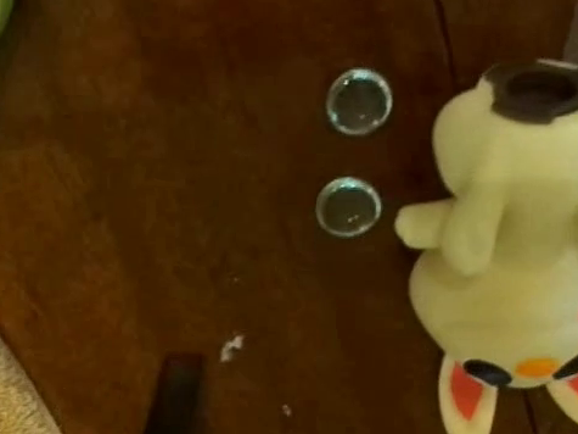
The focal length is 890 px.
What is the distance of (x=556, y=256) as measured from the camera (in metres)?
0.234

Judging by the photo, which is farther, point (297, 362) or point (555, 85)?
point (297, 362)

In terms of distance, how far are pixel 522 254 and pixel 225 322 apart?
0.099m

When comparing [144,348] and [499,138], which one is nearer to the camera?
[499,138]

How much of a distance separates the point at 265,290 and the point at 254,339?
18 millimetres

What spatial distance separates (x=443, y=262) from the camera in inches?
9.63

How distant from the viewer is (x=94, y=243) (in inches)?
10.58

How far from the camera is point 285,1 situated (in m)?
0.247

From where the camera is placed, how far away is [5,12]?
0.225 metres

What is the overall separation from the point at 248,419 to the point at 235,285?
5.1 cm

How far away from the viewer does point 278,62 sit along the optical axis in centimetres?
25.3

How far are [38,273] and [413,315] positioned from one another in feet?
0.389

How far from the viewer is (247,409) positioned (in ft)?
0.974

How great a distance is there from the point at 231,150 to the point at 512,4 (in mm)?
89

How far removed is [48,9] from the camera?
24.3cm

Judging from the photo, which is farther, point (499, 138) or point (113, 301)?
point (113, 301)

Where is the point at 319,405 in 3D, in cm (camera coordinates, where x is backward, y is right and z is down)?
(-29.8, 1.0, 6.4)

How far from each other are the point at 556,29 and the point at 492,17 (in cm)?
1.9

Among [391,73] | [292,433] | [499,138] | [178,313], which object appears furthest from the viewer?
[292,433]

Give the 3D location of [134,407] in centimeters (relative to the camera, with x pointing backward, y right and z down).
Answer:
(-29.3, -5.1, 6.3)

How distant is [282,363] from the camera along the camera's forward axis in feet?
0.954

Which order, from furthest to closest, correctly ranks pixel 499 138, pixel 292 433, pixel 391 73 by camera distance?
1. pixel 292 433
2. pixel 391 73
3. pixel 499 138

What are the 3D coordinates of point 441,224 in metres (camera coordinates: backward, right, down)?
(-0.245, 0.042, 0.002)
